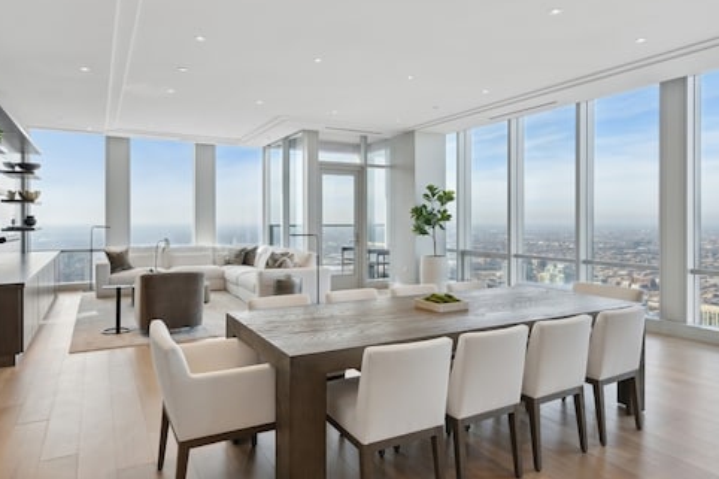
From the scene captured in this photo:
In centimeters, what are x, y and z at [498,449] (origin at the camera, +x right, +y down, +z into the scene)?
(80, 122, 270)

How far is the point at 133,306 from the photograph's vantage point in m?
6.39

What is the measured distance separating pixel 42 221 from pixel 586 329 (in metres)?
8.66

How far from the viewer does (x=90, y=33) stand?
3.68 metres

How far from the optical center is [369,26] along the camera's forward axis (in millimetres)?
3720

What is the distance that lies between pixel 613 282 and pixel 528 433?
3.99 metres

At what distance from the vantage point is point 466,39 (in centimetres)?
404

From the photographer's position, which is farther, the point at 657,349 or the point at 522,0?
the point at 657,349

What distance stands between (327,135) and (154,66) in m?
3.96

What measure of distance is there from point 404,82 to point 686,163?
129 inches

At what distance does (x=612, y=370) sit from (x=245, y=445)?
226 cm

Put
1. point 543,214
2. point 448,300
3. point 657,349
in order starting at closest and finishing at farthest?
point 448,300, point 657,349, point 543,214

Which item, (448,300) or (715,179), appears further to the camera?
(715,179)

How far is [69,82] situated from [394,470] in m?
5.34

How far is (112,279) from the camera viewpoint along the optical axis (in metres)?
6.48

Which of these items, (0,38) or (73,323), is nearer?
(0,38)

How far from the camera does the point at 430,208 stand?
8.09 m

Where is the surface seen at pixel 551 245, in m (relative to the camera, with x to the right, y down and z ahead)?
(2.85, 0.08, 6.90)

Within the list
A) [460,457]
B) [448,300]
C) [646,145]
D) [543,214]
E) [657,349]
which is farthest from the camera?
[543,214]

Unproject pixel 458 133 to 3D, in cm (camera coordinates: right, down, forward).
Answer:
(184, -198, 846)

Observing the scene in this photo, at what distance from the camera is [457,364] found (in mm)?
2192

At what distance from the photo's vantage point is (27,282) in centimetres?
395

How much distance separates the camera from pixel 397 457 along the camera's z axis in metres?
2.58
